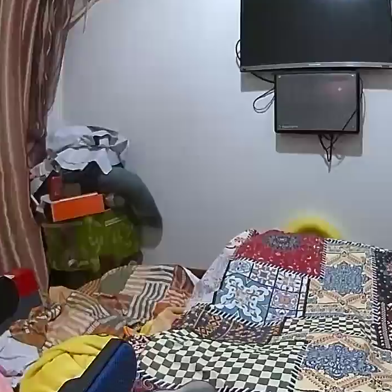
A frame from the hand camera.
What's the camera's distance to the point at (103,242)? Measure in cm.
177.8
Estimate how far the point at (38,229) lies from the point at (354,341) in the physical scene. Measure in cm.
180.7
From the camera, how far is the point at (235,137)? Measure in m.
1.748
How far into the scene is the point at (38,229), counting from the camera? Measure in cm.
187.1
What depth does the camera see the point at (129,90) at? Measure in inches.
79.2
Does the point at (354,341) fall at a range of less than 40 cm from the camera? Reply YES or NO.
NO
